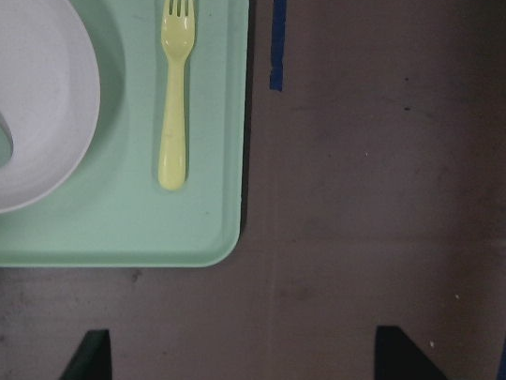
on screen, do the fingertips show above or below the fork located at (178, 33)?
below
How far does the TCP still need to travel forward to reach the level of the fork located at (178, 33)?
182 millimetres
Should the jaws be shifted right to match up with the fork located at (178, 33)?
no
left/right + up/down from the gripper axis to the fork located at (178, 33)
left by 36 millimetres and up by 152 millimetres
